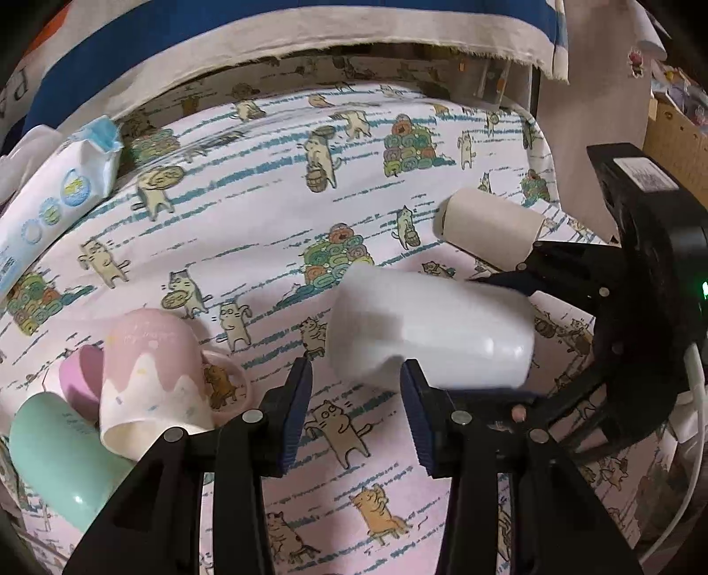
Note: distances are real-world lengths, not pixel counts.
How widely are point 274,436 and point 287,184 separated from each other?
190 mm

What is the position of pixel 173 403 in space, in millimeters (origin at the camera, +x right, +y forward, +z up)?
(-100, 120, -60)

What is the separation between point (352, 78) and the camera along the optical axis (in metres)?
0.298

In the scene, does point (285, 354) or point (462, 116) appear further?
point (462, 116)

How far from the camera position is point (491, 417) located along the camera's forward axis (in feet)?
0.361

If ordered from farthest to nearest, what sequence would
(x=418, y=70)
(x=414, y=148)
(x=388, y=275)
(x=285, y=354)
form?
(x=418, y=70)
(x=414, y=148)
(x=285, y=354)
(x=388, y=275)

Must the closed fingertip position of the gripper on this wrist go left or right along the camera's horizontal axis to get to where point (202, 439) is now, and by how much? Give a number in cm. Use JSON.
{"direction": "left", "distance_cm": 4.8}

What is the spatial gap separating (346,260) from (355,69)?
0.296m

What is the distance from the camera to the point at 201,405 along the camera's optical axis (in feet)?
0.463

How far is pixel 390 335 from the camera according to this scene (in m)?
0.133

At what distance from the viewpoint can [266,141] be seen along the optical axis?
175 millimetres

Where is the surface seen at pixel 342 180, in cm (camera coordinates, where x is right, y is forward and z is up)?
(-0.9, 22.8, 10.3)

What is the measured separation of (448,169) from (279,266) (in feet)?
0.736

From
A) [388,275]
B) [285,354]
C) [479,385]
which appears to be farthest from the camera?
[285,354]

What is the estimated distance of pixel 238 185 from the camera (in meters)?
0.183

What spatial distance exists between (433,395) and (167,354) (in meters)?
0.154

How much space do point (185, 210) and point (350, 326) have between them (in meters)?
0.150

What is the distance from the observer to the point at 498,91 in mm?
243

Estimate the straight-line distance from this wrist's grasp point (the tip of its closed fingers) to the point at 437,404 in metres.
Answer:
0.053

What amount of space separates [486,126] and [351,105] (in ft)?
0.641

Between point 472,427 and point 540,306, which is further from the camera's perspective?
point 540,306

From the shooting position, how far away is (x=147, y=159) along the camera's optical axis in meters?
0.184

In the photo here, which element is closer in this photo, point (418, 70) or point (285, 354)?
point (285, 354)

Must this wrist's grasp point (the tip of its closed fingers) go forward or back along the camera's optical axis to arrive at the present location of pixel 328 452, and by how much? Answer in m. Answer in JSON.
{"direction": "forward", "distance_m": 0.032}

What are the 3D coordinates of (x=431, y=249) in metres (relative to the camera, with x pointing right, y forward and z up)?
(0.091, 0.304, 0.054)

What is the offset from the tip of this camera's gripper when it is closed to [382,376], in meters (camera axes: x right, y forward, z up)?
(0.016, 0.009, -0.008)

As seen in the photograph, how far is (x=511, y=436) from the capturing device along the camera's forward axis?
0.221 ft
